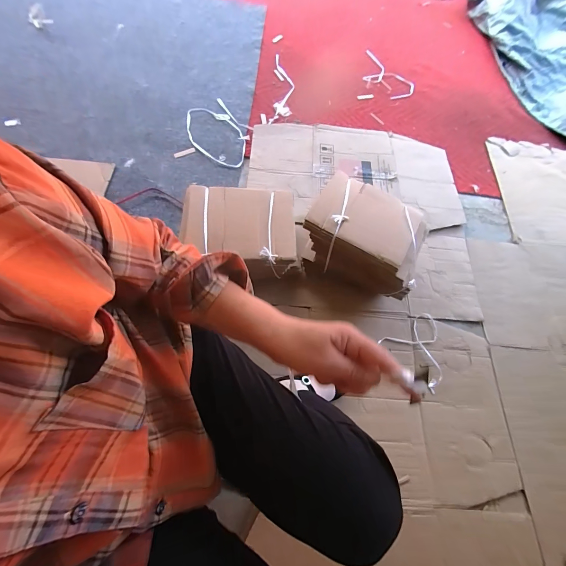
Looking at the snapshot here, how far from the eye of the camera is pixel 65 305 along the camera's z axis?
164 millimetres

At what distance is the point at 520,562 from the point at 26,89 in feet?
6.777

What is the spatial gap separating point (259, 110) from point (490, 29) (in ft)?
3.827

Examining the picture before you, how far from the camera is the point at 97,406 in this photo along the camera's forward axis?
0.217 meters

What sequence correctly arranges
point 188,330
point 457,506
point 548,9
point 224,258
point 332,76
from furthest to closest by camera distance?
1. point 548,9
2. point 332,76
3. point 457,506
4. point 188,330
5. point 224,258

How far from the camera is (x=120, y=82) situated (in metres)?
1.137

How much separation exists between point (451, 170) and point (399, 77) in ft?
1.697

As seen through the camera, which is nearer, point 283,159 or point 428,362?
point 428,362

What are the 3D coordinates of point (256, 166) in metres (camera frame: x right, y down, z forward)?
(-0.092, -0.402, 1.008)

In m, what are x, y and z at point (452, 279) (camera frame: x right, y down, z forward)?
(0.523, -0.011, 0.891)

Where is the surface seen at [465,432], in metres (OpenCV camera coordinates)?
(0.448, 0.366, 0.702)

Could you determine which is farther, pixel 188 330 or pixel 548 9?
pixel 548 9

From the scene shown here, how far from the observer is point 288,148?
1036 millimetres

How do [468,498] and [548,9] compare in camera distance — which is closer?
[468,498]

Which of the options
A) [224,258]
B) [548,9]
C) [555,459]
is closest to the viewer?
[224,258]

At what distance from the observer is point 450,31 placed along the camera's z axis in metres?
1.416

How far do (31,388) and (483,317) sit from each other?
3.253ft

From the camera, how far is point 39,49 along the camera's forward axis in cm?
113.9

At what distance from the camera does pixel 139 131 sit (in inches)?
40.48

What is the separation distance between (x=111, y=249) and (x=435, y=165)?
3.718ft

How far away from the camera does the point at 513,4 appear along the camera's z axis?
50.64 inches

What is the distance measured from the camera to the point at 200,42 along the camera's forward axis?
1263mm

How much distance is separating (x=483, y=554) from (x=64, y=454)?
0.842 m
